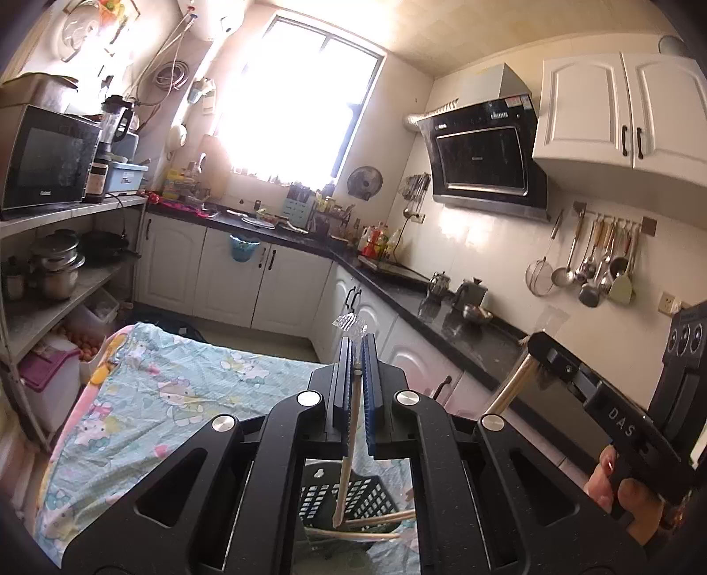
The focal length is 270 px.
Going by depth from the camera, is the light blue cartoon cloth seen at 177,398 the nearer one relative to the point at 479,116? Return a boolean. true
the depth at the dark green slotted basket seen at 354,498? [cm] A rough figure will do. Approximately 27 cm.
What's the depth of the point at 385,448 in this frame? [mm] Somewhere near 67 mm.
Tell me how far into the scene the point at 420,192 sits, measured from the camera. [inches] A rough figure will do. Maybe 79 in.
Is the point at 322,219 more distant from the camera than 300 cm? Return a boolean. false
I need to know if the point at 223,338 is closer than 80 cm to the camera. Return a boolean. false
